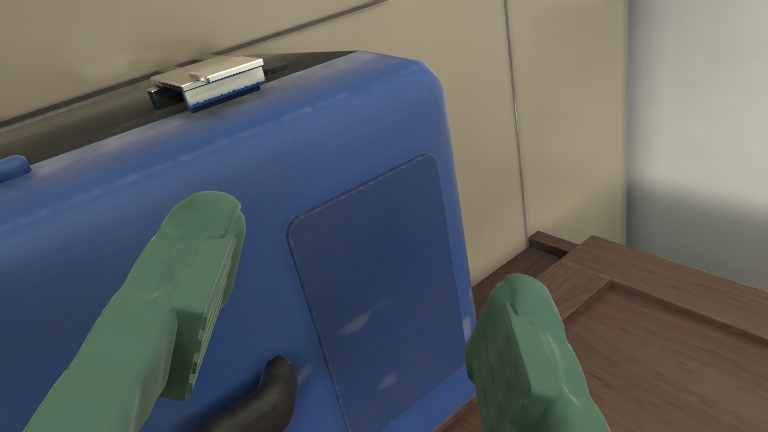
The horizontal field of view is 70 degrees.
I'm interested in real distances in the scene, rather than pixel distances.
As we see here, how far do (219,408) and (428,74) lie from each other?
0.532 ft

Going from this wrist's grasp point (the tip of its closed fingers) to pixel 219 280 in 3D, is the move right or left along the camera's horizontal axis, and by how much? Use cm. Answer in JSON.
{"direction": "left", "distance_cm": 2.6}

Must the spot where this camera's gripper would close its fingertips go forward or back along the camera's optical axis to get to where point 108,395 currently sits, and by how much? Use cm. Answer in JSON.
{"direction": "back", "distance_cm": 6.1}

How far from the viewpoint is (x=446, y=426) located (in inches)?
15.91

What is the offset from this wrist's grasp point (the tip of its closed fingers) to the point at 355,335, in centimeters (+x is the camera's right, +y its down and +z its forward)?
(-0.7, 3.6, 11.2)

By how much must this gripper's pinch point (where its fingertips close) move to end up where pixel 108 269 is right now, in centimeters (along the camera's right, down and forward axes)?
(-8.2, -0.1, 4.0)

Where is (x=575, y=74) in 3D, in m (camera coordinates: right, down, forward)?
(0.209, -0.154, 0.599)

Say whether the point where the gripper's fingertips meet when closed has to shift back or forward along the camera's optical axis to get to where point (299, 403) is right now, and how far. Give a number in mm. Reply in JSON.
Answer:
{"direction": "forward", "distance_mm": 105}

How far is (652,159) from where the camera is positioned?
68.7 centimetres

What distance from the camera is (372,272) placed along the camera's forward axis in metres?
0.243

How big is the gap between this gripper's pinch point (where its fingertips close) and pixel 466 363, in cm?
3.3

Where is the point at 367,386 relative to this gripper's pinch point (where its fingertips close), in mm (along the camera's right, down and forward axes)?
(-2, 63, 126)

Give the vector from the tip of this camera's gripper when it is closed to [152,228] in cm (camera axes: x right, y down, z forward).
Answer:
(-7.0, -1.4, 4.5)

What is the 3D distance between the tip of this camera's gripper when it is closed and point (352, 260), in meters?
0.099

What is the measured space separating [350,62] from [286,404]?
0.153 metres

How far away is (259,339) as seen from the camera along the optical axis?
21.7cm

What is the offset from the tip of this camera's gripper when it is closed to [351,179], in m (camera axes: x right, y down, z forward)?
(-0.008, -0.033, 0.090)

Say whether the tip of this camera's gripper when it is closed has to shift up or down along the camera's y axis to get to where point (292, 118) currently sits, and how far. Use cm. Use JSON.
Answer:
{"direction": "up", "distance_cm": 5.5}

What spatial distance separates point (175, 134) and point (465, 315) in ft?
0.570

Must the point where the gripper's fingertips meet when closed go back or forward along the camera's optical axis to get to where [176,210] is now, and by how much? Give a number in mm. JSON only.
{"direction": "back", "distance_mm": 18}
